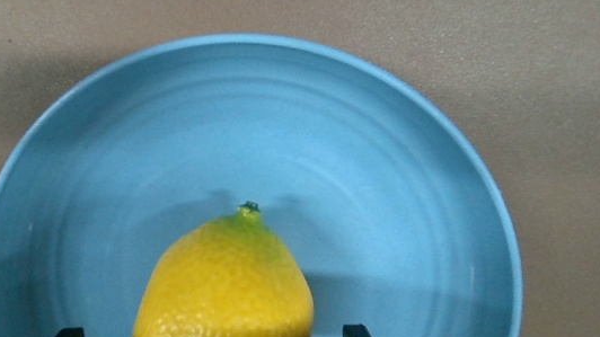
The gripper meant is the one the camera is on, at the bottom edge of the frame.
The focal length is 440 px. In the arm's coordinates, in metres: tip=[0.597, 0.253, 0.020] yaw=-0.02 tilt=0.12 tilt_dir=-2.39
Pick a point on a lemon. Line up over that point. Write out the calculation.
Lemon: at (219, 336)
Going straight down, the gripper lands at: (215, 331)
Gap right in the image ≈ 0.008 m
Gap up in the image ≈ 0.022 m
Image right, in the arm's axes = (cos(yaw), sin(yaw)) = (cos(-0.02), sin(-0.02)) = (1.000, -0.020)
Image up, in the arm's axes = (-sin(yaw), cos(yaw)) = (0.020, 1.000)
Move = gap right × image right + gap up × image up = 0.008 × (1.000, -0.020) + 0.022 × (0.020, 1.000) = (0.008, 0.022) m
New position = tip + move = (0.597, 0.253) + (0.008, 0.022) = (0.605, 0.275) m
Length of the move = √(0.008² + 0.022²) = 0.023 m
Already lined up (within 0.02 m)? 0.023 ≥ 0.02, so no
